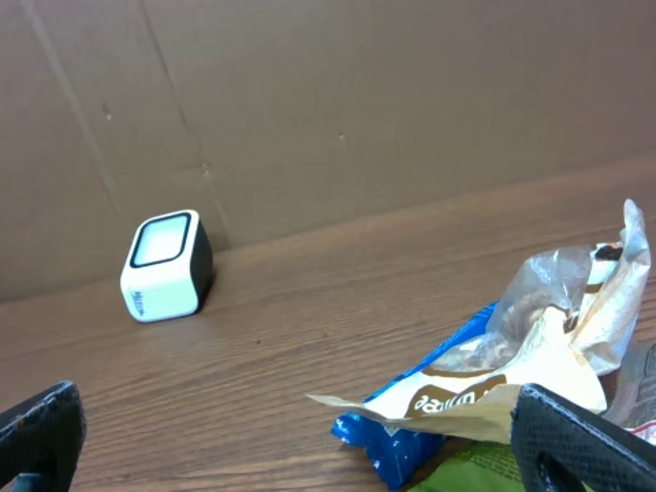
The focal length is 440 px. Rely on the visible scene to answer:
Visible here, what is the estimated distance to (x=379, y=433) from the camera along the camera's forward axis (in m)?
0.252

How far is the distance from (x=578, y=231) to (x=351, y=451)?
0.334 meters

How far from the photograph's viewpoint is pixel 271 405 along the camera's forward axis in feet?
1.166

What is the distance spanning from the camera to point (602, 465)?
7.1cm

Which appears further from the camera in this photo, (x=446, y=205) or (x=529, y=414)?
(x=446, y=205)

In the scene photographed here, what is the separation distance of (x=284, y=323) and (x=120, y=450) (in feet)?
0.607

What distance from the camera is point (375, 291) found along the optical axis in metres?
0.464

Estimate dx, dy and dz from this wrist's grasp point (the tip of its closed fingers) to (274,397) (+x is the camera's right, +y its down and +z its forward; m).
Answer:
(-0.038, 0.090, 0.268)

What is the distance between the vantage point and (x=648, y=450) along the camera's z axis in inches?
2.68

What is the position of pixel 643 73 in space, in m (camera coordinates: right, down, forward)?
(0.382, -0.211, 0.564)

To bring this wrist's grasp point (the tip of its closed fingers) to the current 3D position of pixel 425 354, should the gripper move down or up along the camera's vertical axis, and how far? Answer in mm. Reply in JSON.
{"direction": "down", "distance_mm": 54}

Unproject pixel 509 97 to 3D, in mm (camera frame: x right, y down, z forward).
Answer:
(227, -187, 574)

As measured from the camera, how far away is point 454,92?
22.40 inches

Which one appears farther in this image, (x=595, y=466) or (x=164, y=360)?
(x=164, y=360)

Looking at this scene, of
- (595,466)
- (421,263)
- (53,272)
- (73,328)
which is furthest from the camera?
(53,272)

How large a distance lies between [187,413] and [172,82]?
16.13 inches

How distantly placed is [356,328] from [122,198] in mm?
413

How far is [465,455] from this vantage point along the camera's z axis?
267mm

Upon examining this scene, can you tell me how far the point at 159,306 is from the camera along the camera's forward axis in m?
0.510

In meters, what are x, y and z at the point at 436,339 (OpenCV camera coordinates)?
(0.090, 0.078, 0.379)

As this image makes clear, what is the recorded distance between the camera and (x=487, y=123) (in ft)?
1.925

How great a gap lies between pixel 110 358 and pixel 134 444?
0.499ft

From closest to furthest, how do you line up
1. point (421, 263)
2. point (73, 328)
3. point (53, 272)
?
1. point (421, 263)
2. point (73, 328)
3. point (53, 272)

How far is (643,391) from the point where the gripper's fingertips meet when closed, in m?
0.198

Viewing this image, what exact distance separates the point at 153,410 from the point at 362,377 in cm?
18.7

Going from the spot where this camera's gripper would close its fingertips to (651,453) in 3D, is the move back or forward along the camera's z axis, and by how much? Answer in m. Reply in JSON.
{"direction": "back", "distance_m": 0.028}

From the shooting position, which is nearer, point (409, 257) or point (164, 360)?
point (164, 360)
